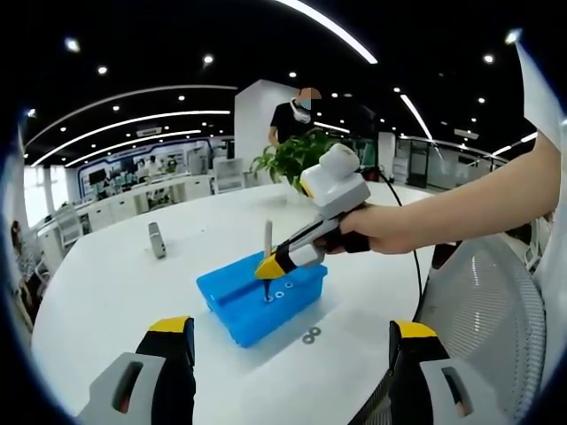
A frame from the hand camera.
Depth-wise, of the plant at column 288, row 159 and the spot at column 166, row 190, the nearer is the plant at column 288, row 159.
Out of the spot at column 184, row 141 and the spot at column 328, row 168, closest to the camera is the spot at column 328, row 168.
The camera sees the spot at column 368, row 220 at a depth of 0.2 meters.
In camera coordinates, the spot at column 183, row 145 has a depth of 4.7 meters.
The spot at column 240, row 112 lies at roughly 3.0 meters from the camera.
Going straight from the spot at column 166, row 190 to the plant at column 288, row 159 covers 4.1 meters.
